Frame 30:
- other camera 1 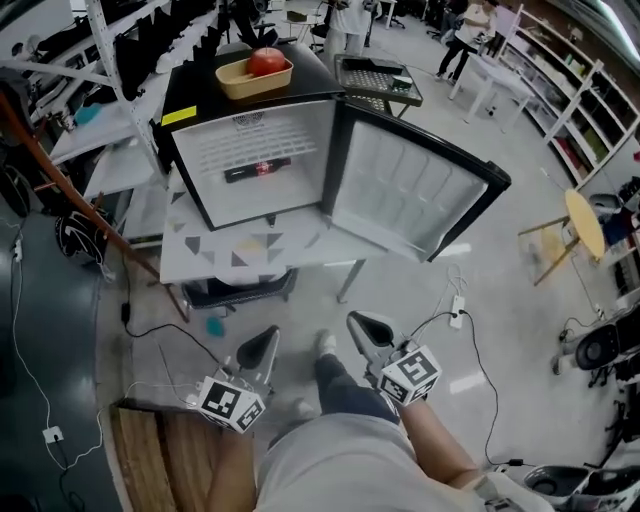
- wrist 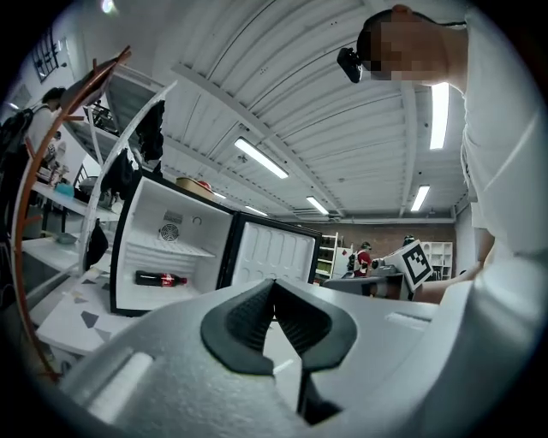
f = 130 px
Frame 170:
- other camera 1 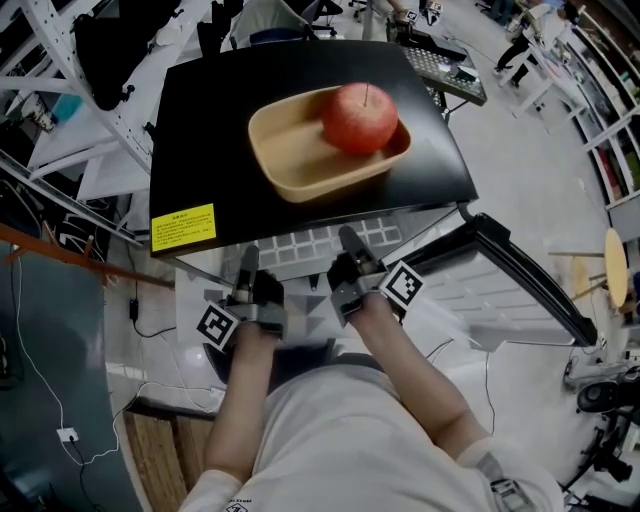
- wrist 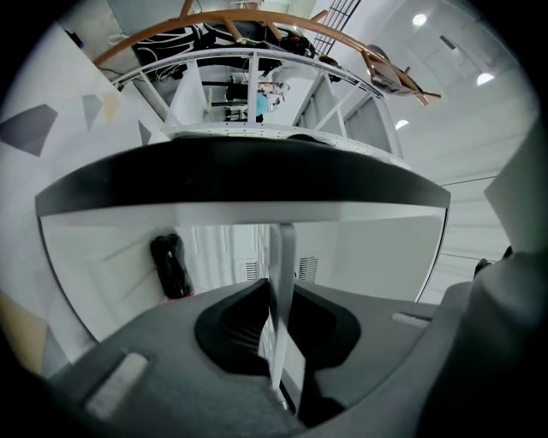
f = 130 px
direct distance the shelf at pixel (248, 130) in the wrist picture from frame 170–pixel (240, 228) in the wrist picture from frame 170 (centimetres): 35.3
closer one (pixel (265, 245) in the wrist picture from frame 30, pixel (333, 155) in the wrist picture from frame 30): pixel (265, 245) in the wrist picture from frame 30
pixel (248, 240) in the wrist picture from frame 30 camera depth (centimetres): 54.8
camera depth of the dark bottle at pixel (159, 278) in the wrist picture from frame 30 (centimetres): 42.6
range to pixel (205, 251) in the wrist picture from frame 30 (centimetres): 58.6
